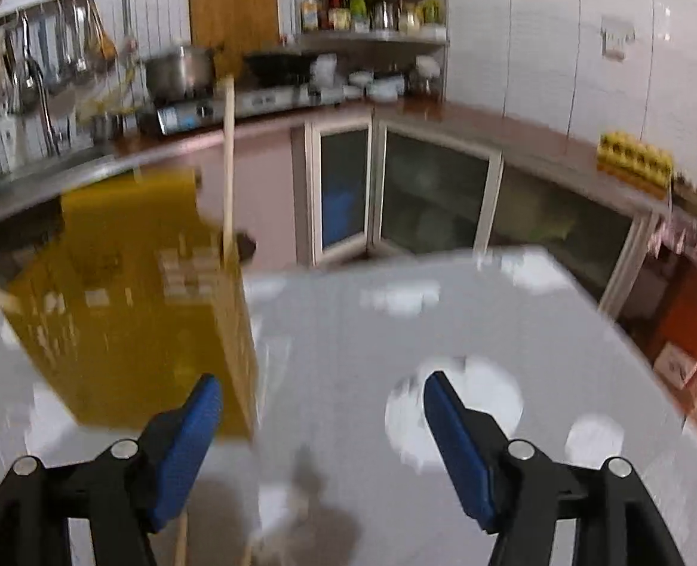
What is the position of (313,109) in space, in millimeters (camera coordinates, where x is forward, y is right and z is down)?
(1210, -116, -620)

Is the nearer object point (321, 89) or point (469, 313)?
point (469, 313)

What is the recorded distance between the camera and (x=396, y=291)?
1.227 feet

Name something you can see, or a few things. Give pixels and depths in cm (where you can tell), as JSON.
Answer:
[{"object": "kitchen counter", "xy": [500, 127], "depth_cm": 118.6}, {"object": "upright chopstick", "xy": [227, 166]}, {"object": "basket", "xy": [127, 317], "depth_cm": 16.1}, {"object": "grey table", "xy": [409, 539], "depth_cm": 18.4}]

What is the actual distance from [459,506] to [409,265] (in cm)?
26.8

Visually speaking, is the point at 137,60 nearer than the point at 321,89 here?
Yes

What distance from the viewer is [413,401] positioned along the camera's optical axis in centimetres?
27.1

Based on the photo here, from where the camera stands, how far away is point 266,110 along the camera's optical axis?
43.08 inches

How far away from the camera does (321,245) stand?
1487 mm

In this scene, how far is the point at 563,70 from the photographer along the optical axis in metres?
1.163

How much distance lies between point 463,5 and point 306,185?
1.201 meters

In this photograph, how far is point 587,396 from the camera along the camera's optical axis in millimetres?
267

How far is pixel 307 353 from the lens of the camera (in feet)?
1.005

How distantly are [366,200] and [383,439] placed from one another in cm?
138.4

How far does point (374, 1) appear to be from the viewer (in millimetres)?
1456

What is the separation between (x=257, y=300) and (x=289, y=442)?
15.8 cm

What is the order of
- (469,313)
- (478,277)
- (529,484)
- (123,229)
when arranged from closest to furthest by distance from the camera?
(529,484)
(123,229)
(469,313)
(478,277)

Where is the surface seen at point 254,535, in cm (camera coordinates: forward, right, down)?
(18.2, -5.5, 15.5)
